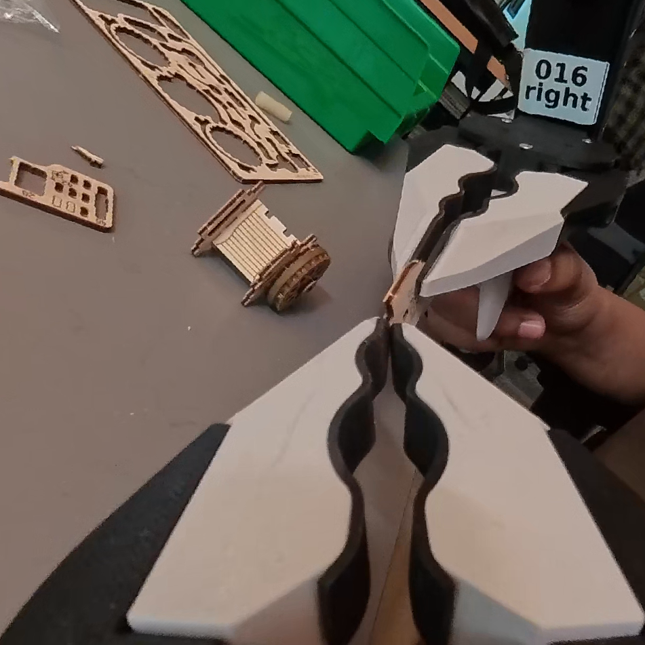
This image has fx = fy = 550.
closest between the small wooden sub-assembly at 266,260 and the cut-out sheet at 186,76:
small wooden sub-assembly
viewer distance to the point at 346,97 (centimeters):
45.0
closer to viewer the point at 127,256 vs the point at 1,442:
point at 1,442
